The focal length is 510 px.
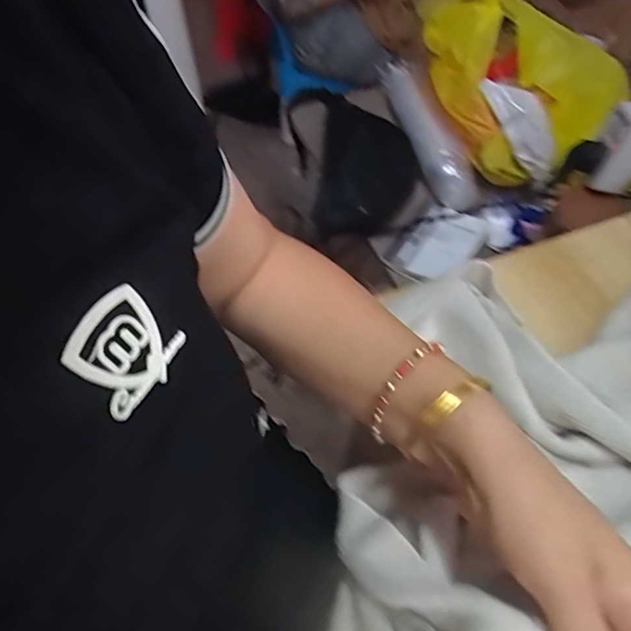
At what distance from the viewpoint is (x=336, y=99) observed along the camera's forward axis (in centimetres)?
85.1

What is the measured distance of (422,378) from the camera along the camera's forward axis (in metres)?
0.275

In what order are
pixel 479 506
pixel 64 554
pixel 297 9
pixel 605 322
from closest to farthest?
pixel 479 506, pixel 605 322, pixel 64 554, pixel 297 9

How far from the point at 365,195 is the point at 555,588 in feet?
1.831

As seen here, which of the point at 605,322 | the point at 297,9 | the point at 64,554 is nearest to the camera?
the point at 605,322

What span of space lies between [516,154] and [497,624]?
62.2cm

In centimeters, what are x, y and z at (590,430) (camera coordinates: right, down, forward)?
(17.9, 7.5, 33.0)

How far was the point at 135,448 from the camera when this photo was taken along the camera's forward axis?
20.15 inches

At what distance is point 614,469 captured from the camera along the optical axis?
1.067 ft

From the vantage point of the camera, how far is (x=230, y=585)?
49.4 centimetres

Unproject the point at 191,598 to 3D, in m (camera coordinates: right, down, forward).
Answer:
(-0.110, 0.253, 0.487)

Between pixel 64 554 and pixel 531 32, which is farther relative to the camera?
pixel 531 32

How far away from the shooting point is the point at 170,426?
51.8 centimetres

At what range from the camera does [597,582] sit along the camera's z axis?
21.4 centimetres

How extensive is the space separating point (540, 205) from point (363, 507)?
54.0cm

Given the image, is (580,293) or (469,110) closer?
(580,293)

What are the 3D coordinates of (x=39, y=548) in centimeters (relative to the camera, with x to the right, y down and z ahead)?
(-23.7, 20.0, 47.4)

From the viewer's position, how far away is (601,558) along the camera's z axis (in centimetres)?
21.6

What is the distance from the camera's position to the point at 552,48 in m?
0.673

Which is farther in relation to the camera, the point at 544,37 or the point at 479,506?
the point at 544,37

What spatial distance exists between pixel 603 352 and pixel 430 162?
43.3 centimetres

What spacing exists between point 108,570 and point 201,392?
0.170m

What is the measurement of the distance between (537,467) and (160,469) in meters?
0.383
